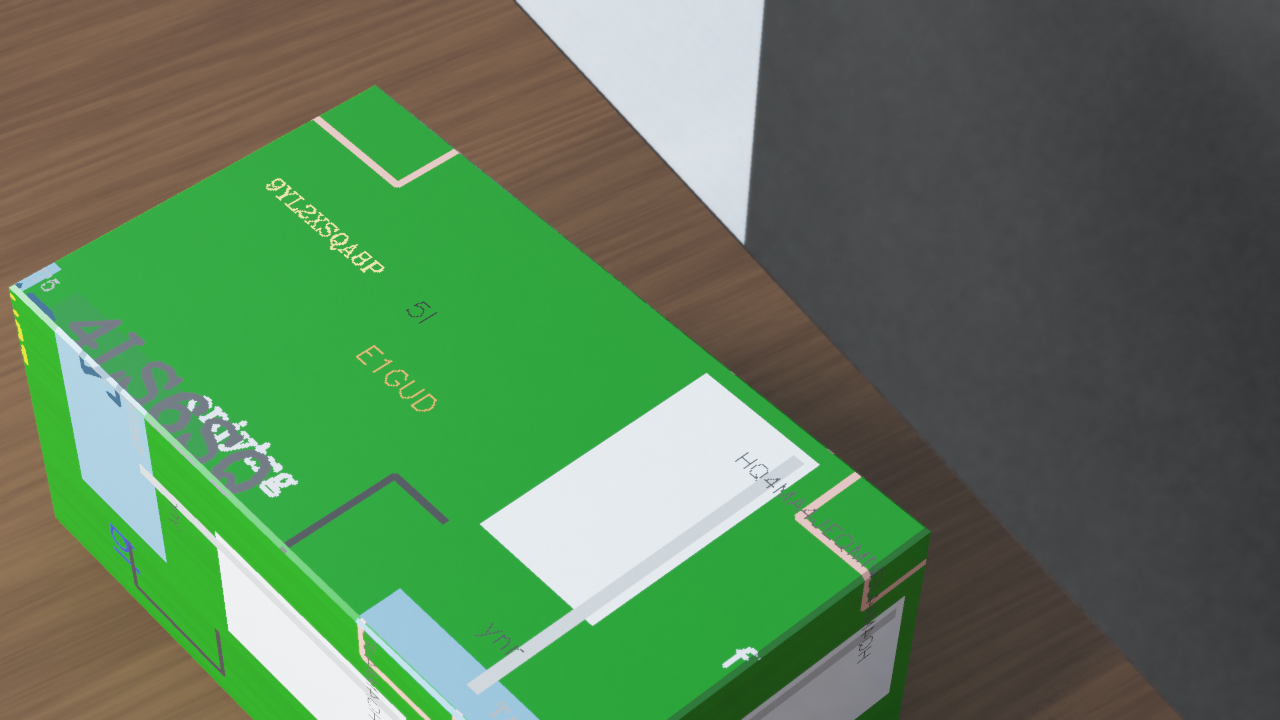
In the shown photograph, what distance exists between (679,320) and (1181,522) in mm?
593

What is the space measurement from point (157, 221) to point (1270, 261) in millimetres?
593

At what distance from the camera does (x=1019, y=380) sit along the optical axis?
115.5 centimetres

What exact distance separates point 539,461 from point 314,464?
3.6 cm

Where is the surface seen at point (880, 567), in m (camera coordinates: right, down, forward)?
(0.037, 0.032, 0.419)

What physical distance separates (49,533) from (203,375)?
74 mm

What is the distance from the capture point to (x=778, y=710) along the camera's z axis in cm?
42.3

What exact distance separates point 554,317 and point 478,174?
0.04m

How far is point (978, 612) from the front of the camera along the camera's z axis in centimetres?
49.2

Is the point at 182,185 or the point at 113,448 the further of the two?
the point at 182,185

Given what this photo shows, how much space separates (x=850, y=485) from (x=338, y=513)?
8.1 centimetres

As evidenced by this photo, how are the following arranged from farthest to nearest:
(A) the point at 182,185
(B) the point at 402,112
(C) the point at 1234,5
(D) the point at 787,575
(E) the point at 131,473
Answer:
(C) the point at 1234,5 > (A) the point at 182,185 > (B) the point at 402,112 > (E) the point at 131,473 > (D) the point at 787,575

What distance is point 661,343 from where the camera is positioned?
0.45 m

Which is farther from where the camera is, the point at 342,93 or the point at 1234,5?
the point at 1234,5

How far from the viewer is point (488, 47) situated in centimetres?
59.4

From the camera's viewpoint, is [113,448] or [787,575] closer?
[787,575]

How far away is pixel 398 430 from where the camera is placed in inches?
17.10

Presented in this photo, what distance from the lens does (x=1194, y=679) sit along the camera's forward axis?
1.13 m

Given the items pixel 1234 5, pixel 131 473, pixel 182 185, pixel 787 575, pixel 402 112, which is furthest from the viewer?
pixel 1234 5

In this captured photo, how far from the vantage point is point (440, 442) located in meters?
0.43

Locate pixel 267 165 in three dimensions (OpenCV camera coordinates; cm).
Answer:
(-6.6, -3.4, 47.6)

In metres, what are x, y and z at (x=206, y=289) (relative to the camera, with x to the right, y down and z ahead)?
(-0.073, -0.012, 0.455)

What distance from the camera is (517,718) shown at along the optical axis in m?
0.40
